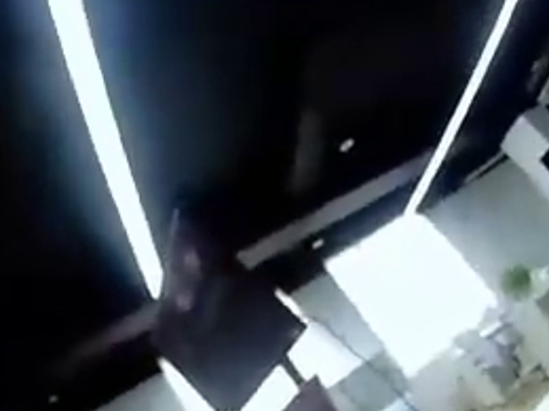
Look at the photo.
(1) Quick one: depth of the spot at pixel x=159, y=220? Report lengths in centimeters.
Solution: That's 333 centimeters.
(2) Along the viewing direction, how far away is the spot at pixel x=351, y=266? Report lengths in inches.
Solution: The camera is 220 inches from the spot at pixel x=351, y=266.
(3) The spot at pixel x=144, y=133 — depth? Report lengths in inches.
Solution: Approximately 105 inches.
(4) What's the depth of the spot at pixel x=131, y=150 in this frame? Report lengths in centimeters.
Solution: About 270 centimeters.
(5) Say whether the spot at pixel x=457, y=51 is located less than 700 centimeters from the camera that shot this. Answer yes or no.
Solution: Yes.
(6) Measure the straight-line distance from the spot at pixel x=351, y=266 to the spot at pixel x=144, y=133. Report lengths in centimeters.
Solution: It comes to 362 centimeters.
